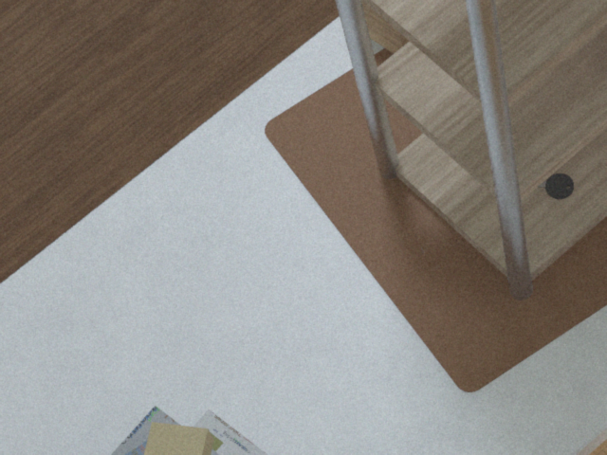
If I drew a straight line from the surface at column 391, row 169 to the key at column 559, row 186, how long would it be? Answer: approximately 0.5 feet
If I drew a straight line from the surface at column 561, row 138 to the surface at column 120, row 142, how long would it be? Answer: approximately 2.5 feet
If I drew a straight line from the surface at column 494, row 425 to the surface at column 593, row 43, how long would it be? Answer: approximately 1.1 feet
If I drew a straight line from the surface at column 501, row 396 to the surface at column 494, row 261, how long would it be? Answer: approximately 0.4 feet
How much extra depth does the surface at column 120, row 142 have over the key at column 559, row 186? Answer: approximately 1.6 feet
